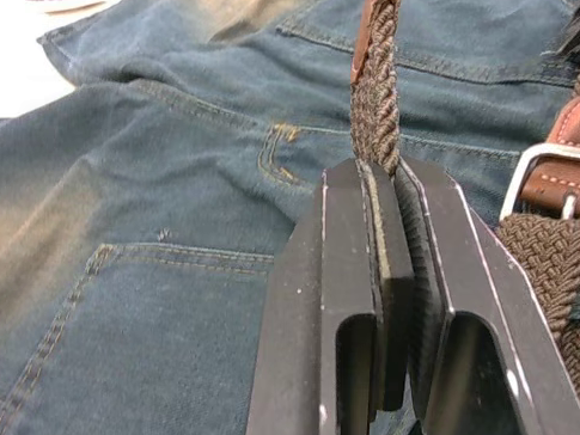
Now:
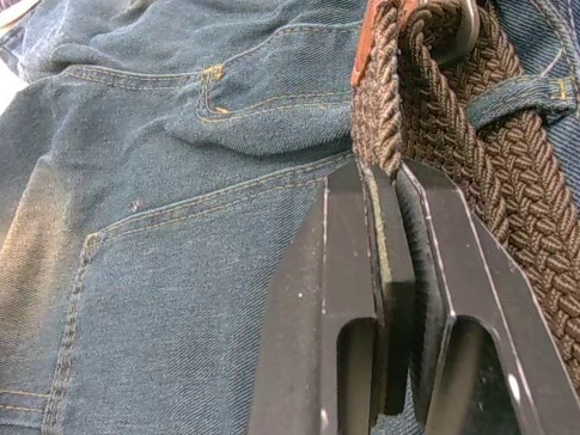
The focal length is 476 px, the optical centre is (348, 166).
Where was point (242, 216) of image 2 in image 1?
hidden
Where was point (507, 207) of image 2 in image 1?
hidden
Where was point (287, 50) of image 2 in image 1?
hidden
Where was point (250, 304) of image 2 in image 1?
hidden
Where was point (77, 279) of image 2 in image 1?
[76, 286]
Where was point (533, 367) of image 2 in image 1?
on the gripper
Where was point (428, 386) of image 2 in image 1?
on the gripper
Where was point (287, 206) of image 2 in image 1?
hidden
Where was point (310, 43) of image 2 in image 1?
hidden
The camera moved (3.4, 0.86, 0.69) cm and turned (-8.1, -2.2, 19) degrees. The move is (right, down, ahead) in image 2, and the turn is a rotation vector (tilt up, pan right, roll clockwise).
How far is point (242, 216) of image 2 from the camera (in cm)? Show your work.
In image 1: hidden, so can't triangulate
Depth ~ 19.4 cm
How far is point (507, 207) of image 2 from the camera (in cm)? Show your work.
In image 1: hidden, so can't triangulate
Depth ~ 11.0 cm
